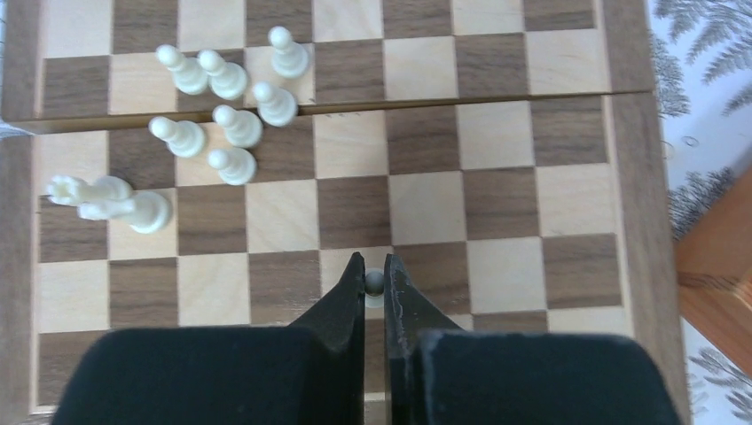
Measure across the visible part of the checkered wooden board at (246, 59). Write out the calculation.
True size ≈ 25.1 cm
Edge pixels: (39, 59), (606, 59)
Apparent size = 606 - 39 = 567 px
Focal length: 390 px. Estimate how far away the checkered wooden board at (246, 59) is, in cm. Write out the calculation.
Depth = focal length × true size / apparent size = 390 × 25.1 / 567 = 17.3 cm
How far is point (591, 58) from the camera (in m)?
0.163
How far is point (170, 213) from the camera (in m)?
0.163
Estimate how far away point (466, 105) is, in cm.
16.3
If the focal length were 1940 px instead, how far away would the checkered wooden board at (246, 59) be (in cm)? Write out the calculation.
Depth = focal length × true size / apparent size = 1940 × 25.1 / 567 = 85.9 cm
